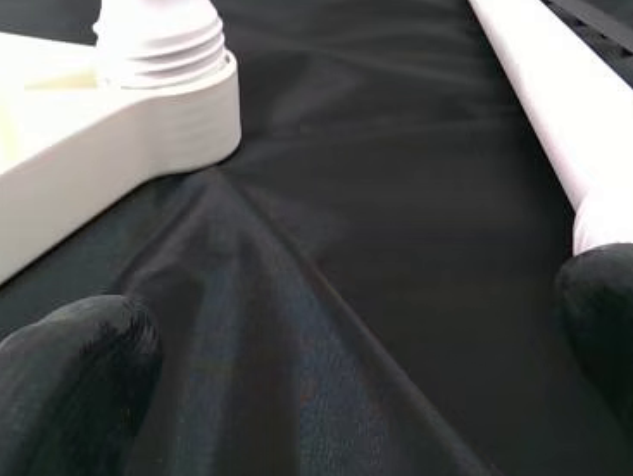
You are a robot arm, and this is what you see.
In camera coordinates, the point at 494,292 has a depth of 21.4cm.
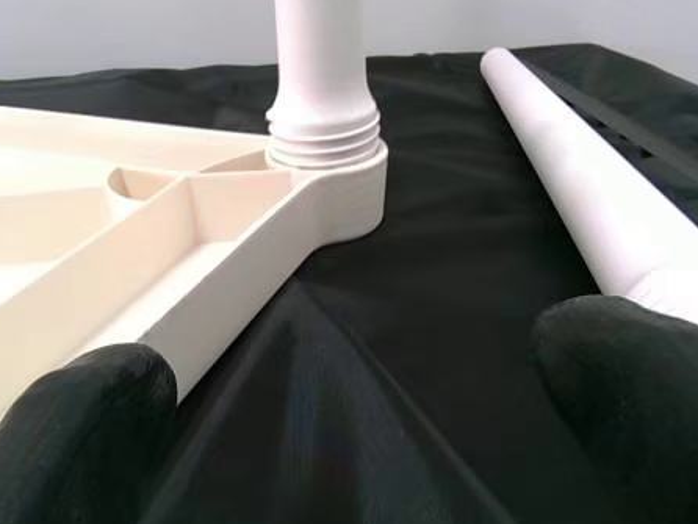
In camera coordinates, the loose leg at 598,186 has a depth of 23.8cm.
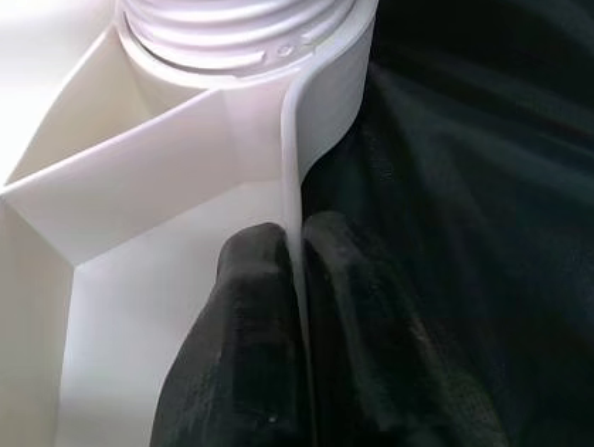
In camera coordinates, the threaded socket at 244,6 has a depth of 9.4cm.
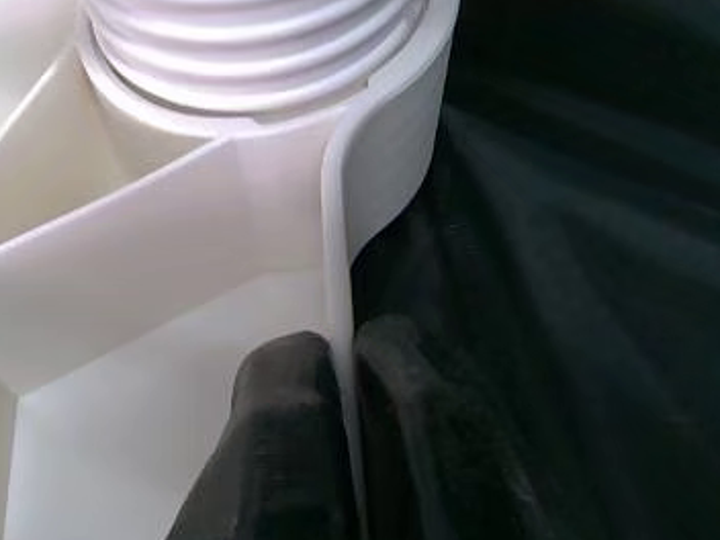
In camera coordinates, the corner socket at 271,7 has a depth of 10.0cm.
